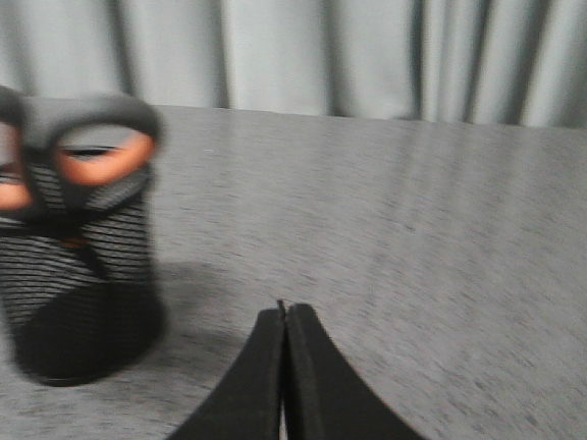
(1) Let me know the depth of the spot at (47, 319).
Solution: 24 centimetres
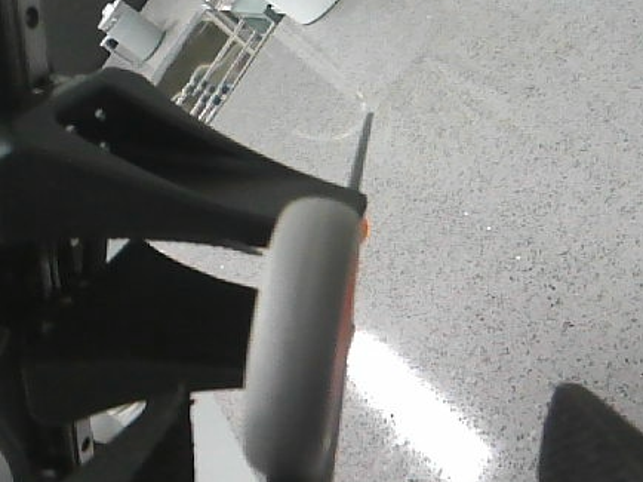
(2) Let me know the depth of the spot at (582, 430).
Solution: 9 centimetres
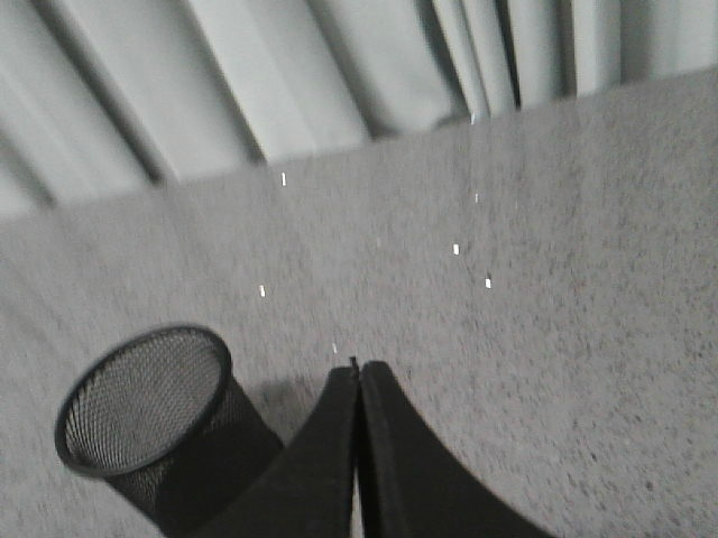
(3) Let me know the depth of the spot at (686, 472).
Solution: 27 centimetres
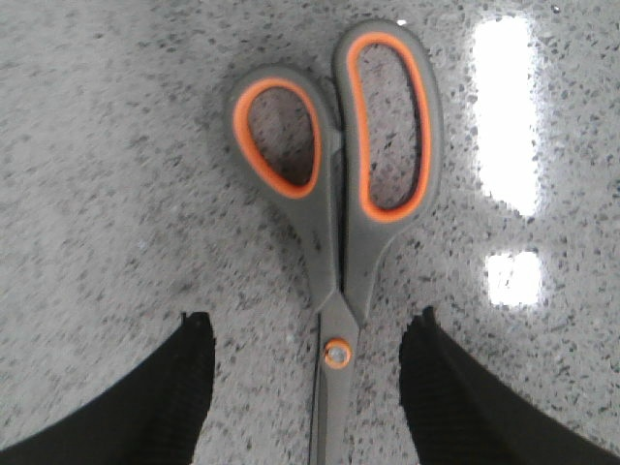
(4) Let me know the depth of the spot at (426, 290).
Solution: 18 centimetres
